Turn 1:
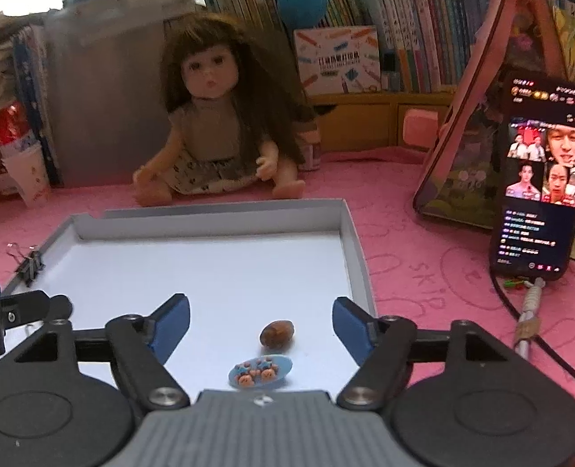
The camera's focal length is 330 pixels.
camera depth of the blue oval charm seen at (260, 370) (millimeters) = 186
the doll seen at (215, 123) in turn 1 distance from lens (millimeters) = 380
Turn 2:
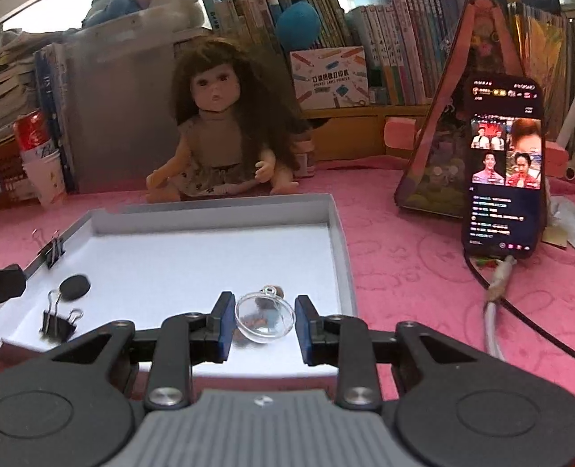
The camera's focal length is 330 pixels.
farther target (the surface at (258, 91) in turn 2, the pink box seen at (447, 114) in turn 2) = surface at (258, 91) in turn 2
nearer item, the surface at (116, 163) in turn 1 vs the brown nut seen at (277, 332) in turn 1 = brown nut seen at (277, 332) in turn 1
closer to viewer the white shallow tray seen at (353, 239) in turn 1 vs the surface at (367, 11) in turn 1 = white shallow tray seen at (353, 239) in turn 1
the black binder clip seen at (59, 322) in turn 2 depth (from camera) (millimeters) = 218
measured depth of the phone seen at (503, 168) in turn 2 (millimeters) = 253
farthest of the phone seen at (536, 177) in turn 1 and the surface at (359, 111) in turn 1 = surface at (359, 111) in turn 1
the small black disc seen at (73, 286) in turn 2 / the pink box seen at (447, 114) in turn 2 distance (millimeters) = 407
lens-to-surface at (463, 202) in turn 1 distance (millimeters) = 296
